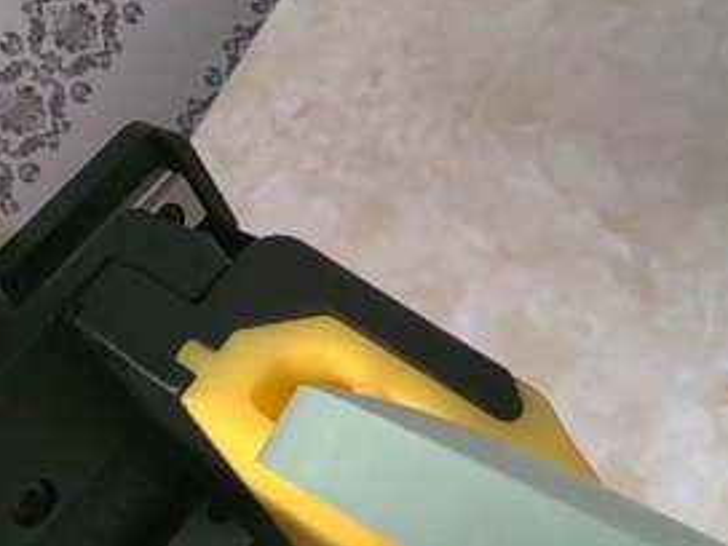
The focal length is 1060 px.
<question>does the camera sit more than 1 m from the spot at [325, 175]
Return a boolean.</question>
<answer>false</answer>
<question>How do the spot at [622, 260] and the spot at [445, 119] compare, which is closer to the camera?</question>
<answer>the spot at [622, 260]</answer>
<question>Give the range difference of the spot at [247, 175] relative to the spot at [365, 461]. Give it in meters.</question>
<answer>0.528 m</answer>
<question>Checking: how far is the spot at [691, 108] from my camera right now? Give it in meters.</question>
<answer>0.456 m</answer>
<question>Please give distance of the spot at [464, 1] from the spot at [247, 175]. Give it in meters.</question>
<answer>0.155 m</answer>
<question>What depth does the camera see the spot at [464, 1] at? Give it in meters.</question>
<answer>0.558 m</answer>
